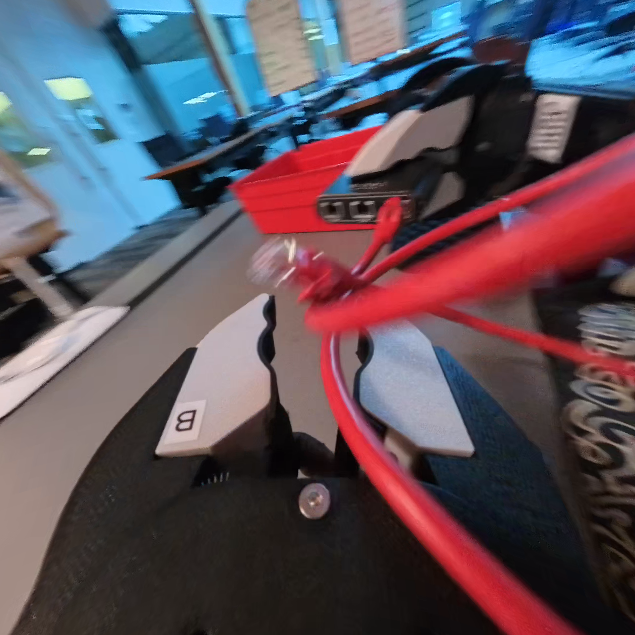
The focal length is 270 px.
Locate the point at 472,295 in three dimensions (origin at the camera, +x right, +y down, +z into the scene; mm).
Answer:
(26, -4, 44)

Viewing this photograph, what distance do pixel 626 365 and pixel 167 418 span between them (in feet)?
0.747

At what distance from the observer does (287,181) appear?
0.415 metres

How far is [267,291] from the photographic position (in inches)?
14.87

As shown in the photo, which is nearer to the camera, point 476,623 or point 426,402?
point 476,623

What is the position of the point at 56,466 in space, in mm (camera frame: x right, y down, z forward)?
(-250, 142, 255)

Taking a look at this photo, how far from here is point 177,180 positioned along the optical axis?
99.68 inches

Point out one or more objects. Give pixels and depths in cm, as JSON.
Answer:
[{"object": "patterned black-and-white sleeve", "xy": [605, 429], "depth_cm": 13.7}, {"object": "red ethernet plug", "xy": [390, 220], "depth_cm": 16.1}, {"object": "grey counter", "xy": [192, 309], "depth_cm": 40.9}, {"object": "red plastic bin", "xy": [292, 192], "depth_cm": 42.9}]

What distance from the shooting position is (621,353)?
0.159m

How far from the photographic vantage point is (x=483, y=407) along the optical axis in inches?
2.80

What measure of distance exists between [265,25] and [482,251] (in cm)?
168.9

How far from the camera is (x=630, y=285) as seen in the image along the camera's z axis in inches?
7.77

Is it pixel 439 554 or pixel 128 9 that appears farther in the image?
pixel 128 9

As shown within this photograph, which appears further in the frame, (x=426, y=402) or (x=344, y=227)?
(x=344, y=227)

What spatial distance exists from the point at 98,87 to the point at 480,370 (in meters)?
6.204

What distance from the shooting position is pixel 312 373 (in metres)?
0.245

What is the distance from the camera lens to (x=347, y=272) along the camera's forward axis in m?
0.133
